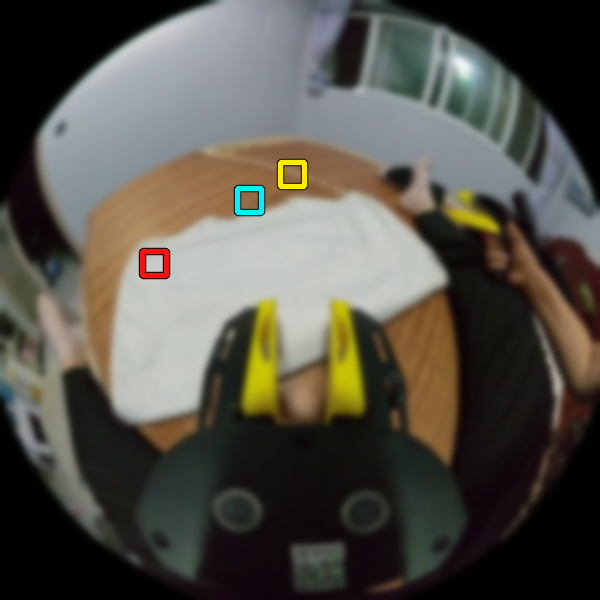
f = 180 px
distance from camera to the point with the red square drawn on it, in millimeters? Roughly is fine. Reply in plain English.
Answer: Somewhere near 268 millimetres.
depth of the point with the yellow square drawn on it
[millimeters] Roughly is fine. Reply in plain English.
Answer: I'd estimate 553 millimetres.
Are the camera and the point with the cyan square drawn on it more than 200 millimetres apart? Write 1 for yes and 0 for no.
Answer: 1
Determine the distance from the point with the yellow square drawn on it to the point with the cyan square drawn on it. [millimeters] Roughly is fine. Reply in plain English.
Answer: My estimate is 264 millimetres.
